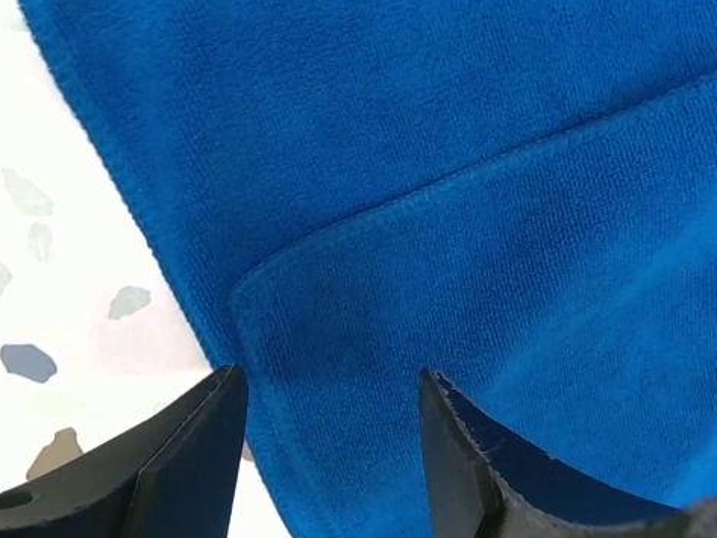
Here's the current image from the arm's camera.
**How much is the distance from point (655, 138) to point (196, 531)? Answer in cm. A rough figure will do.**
Approximately 15 cm.

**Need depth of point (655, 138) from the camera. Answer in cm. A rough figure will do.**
The depth is 16 cm.

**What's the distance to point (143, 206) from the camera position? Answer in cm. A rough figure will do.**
About 16 cm from the camera.

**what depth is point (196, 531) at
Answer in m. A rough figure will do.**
0.10 m, roughly.

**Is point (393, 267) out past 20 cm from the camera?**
no

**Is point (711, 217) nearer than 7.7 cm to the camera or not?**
no

